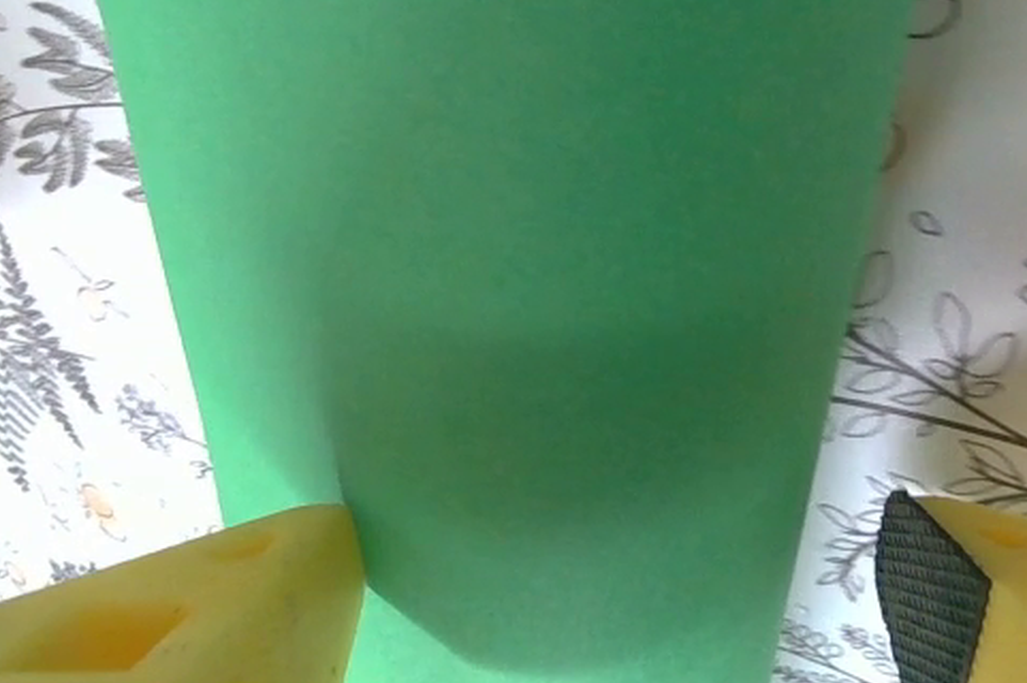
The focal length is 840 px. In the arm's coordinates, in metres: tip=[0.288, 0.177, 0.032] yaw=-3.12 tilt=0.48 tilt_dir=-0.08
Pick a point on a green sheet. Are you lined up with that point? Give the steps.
Green sheet: pixel (524, 135)
Spot straight below the gripper: (625, 536)
Offset right in the image ≈ -0.003 m
Offset up in the image ≈ 0.050 m
Image right, in the arm's axes = (cos(yaw), sin(yaw)) = (cos(-3.12), sin(-3.12)) = (-1.000, -0.022)
Image up, in the arm's axes = (-sin(yaw), cos(yaw)) = (0.022, -1.000)
Move = offset right * image right + offset up * image up = -0.003 * (-1.000, -0.022) + 0.050 * (0.022, -1.000) = (0.004, -0.050) m
Target = tip + move = (0.288, 0.177) + (0.004, -0.050) = (0.292, 0.127) m
Distance to move = sqrt(0.004^2 + (-0.050)^2) = 0.050 m
Lined up (within 0.02 m)? 0.050 >= 0.02, so no
